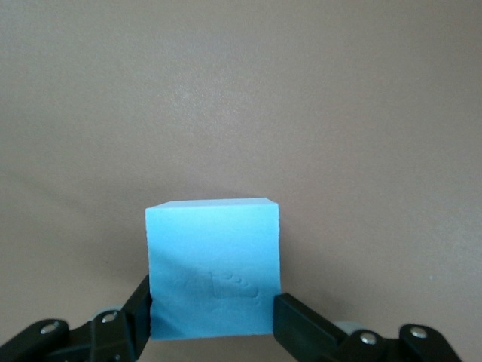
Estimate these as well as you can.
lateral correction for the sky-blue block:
left by 0.3 cm
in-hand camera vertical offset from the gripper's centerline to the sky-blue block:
up by 3.2 cm
